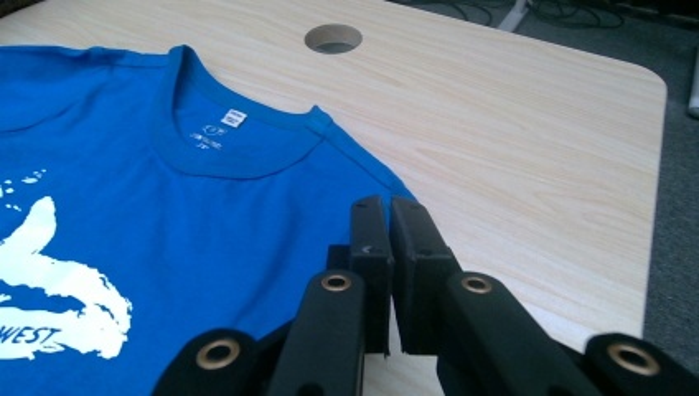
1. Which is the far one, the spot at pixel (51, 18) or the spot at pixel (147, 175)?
The spot at pixel (51, 18).
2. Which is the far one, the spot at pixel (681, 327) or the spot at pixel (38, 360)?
The spot at pixel (681, 327).
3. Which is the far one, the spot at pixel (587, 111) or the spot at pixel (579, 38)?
The spot at pixel (579, 38).
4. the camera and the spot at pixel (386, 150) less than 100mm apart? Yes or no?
No.
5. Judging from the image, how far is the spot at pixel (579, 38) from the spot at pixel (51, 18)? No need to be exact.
Approximately 1865mm.
